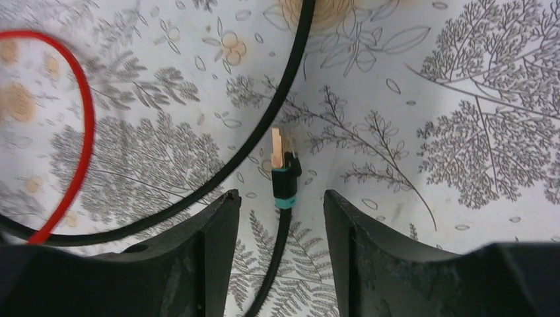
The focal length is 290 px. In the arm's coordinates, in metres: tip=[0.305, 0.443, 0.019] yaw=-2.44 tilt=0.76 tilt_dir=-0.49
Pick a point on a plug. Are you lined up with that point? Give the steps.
Plug: at (285, 173)
Where the gripper would land if lowered vertically: (281, 196)
Offset right in the image ≈ 0.003 m
Offset up in the image ≈ 0.013 m
Image right, in the arm's axes = (cos(yaw), sin(yaw)) = (cos(-2.44), sin(-2.44)) = (-0.764, -0.645)
Image up, in the arm's axes = (-sin(yaw), cos(yaw)) = (0.645, -0.764)
Move = offset right × image right + offset up × image up = 0.003 × (-0.764, -0.645) + 0.013 × (0.645, -0.764) = (0.006, -0.012) m
Target = tip + move = (0.305, 0.443) + (0.006, -0.012) = (0.311, 0.431) m
Length of the move = √(0.006² + (-0.012)²) = 0.013 m
Lined up (within 0.02 m)? 0.013 < 0.02, so yes
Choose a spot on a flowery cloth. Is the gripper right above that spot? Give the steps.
Flowery cloth: at (462, 99)
Where the gripper would land if lowered vertically: (281, 196)
Offset right in the image ≈ 0.082 m
Offset up in the image ≈ 0.049 m
Image right, in the arm's axes = (cos(yaw), sin(yaw)) = (cos(-2.44), sin(-2.44)) = (-0.764, -0.645)
Image up, in the arm's axes = (-sin(yaw), cos(yaw)) = (0.645, -0.764)
Move = offset right × image right + offset up × image up = 0.082 × (-0.764, -0.645) + 0.049 × (0.645, -0.764) = (-0.031, -0.090) m
Target = tip + move = (0.305, 0.443) + (-0.031, -0.090) = (0.274, 0.353) m
Length of the move = √((-0.031)² + (-0.090)²) = 0.095 m
Lined up (within 0.02 m)? 0.095 ≥ 0.02, so no
